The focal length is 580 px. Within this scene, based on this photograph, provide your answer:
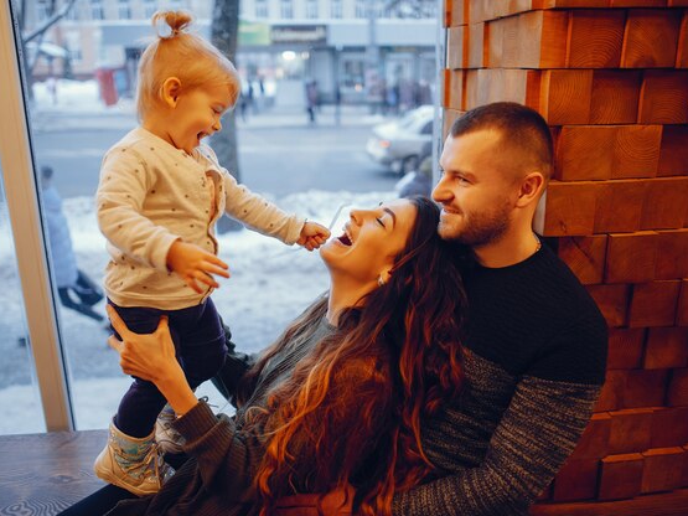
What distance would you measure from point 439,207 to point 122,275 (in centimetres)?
76

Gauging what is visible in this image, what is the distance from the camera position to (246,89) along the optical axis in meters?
2.38

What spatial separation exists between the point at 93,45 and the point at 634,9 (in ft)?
5.47

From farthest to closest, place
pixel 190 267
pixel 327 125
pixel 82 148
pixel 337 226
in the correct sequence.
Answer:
pixel 327 125
pixel 82 148
pixel 337 226
pixel 190 267

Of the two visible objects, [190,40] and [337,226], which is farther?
[337,226]

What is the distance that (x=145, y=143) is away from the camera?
4.03ft

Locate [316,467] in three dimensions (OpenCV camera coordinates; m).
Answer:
(-0.06, 0.45, 1.26)

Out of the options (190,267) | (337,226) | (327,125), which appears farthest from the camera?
(327,125)

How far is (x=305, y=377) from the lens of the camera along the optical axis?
1.33 m

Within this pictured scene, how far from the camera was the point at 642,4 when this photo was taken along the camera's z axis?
3.99 feet

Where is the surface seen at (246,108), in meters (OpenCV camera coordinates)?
(-0.42, -0.64, 2.48)

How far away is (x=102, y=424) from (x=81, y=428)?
0.30ft

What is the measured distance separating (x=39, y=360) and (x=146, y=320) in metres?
0.91

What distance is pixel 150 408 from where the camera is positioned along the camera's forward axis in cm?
136

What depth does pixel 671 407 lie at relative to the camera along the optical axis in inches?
59.7

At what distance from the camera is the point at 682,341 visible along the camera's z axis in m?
1.46

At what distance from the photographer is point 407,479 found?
1.27 m

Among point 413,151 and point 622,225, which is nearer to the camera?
point 622,225

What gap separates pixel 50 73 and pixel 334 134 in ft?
4.62

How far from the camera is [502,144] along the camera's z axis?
3.75ft

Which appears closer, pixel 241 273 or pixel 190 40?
pixel 190 40

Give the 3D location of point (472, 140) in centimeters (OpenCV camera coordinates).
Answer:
(26, -23, 117)

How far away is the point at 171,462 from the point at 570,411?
102cm
